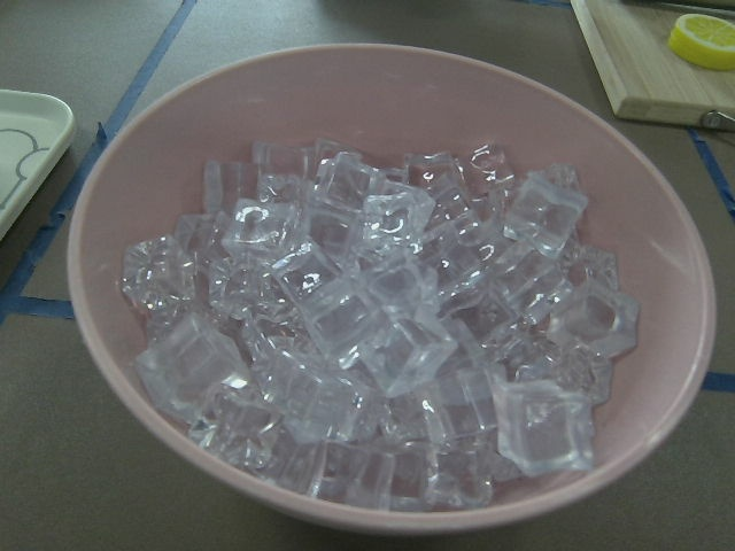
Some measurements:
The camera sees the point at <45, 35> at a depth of 0.399 metres.
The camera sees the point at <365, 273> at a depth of 0.196 metres.
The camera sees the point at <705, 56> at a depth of 0.411 metres.
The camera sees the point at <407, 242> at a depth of 0.209 metres.
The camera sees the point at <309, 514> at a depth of 0.118 metres.
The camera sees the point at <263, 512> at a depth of 0.203 metres.
